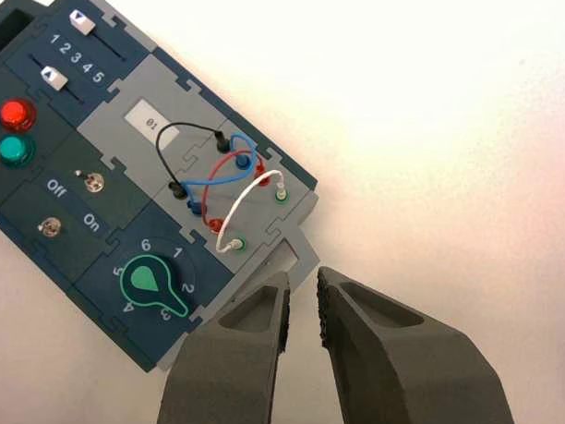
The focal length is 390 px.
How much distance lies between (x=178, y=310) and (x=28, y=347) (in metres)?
0.222

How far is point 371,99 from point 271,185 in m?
0.181

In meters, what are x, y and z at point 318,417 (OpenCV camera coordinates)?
(0.036, 0.208, 0.393)

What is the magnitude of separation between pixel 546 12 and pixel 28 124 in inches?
22.31

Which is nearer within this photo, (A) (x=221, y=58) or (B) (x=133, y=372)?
(B) (x=133, y=372)

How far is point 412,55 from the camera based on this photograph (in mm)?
450

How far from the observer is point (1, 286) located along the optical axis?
0.418 m

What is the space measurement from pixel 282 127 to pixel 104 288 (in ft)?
0.804

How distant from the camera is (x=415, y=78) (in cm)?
44.6

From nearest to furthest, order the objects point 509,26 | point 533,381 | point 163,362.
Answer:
1. point 163,362
2. point 533,381
3. point 509,26

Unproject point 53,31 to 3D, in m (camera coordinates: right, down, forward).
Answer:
(-0.215, -0.169, 0.365)

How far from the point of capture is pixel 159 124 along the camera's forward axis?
35.2cm

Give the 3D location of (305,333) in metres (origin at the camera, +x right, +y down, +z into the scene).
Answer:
(0.023, 0.126, 0.404)

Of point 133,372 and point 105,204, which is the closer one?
point 105,204

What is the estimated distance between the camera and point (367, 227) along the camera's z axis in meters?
0.422

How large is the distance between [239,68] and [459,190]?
28.1cm

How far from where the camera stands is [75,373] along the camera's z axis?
0.404 m

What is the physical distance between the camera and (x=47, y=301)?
41.5 cm

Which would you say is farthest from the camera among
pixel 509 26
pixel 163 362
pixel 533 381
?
pixel 509 26

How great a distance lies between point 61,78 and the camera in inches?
13.76

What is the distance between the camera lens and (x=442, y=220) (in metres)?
0.422

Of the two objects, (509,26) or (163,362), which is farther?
(509,26)

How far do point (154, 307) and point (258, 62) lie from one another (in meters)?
0.292
